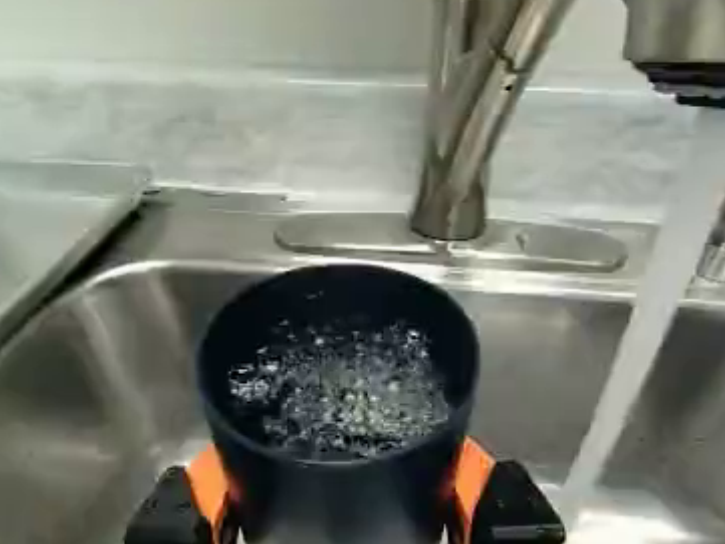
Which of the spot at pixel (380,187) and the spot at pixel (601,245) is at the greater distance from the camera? The spot at pixel (380,187).
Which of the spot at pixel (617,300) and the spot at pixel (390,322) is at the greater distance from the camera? The spot at pixel (617,300).
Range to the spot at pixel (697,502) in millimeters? 362 mm.
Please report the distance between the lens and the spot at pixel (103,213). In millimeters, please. 371 mm.
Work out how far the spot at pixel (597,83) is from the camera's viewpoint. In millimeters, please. 408 mm.
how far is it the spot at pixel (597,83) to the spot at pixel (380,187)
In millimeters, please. 182 mm.
